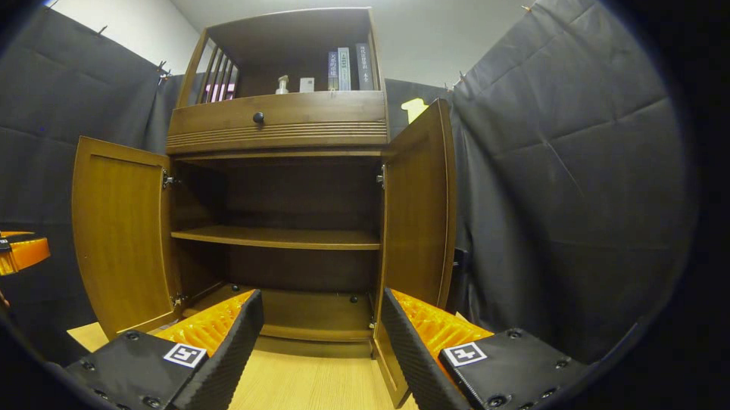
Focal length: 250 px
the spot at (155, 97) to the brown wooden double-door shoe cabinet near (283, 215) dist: 41.2 inches.
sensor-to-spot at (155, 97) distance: 31.1 inches.
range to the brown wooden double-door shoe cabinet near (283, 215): 31.9 inches.
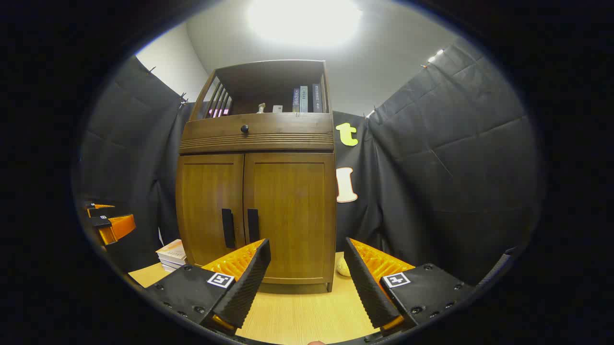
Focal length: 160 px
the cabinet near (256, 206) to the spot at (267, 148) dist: 7.4 inches.
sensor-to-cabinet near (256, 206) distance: 16.0 inches.
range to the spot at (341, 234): 46.1 inches.
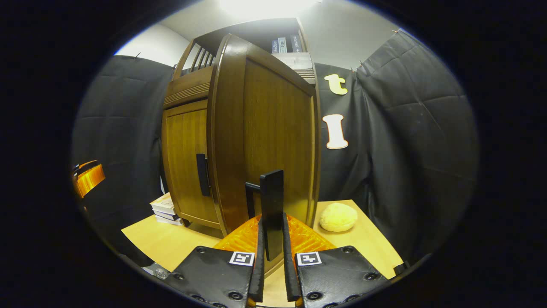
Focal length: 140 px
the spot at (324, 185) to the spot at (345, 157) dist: 12.6 inches.
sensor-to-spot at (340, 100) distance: 39.2 inches.
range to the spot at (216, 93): 4.4 inches.
